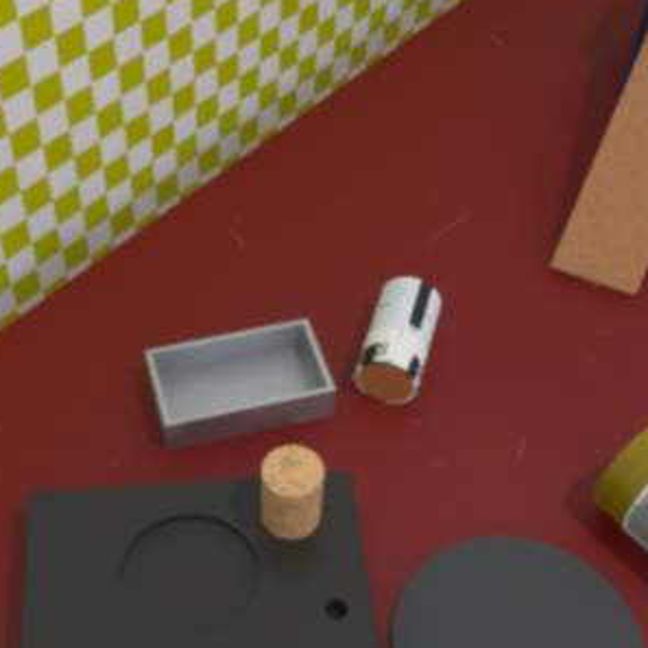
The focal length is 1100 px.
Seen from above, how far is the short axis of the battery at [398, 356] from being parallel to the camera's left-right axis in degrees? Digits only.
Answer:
12
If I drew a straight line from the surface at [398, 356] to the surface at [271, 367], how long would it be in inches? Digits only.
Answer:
2
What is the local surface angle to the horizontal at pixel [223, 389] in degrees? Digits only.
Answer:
0
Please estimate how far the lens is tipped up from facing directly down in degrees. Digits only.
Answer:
42
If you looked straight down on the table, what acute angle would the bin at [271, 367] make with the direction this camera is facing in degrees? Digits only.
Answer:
69
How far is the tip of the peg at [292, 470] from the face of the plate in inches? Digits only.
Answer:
1
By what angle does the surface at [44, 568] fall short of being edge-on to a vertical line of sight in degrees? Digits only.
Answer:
90
